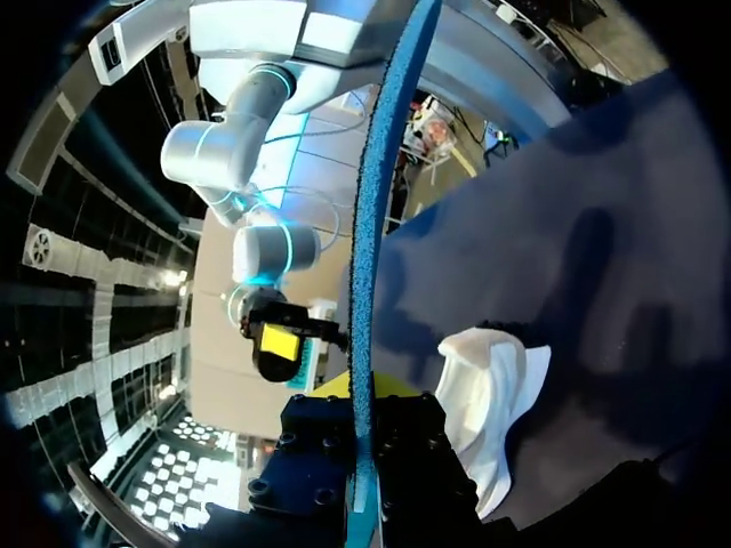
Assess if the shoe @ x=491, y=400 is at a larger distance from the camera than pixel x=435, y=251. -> no
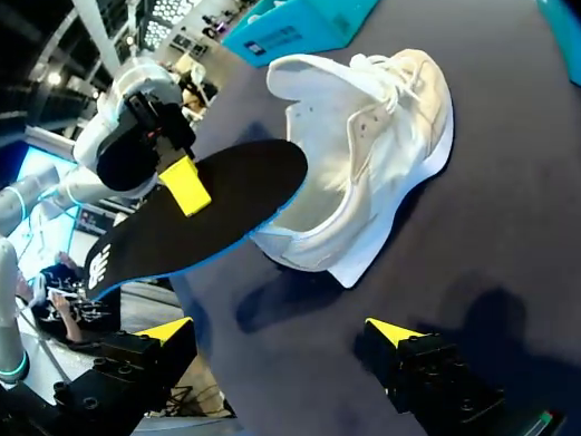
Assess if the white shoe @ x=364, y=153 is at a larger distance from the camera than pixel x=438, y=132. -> no
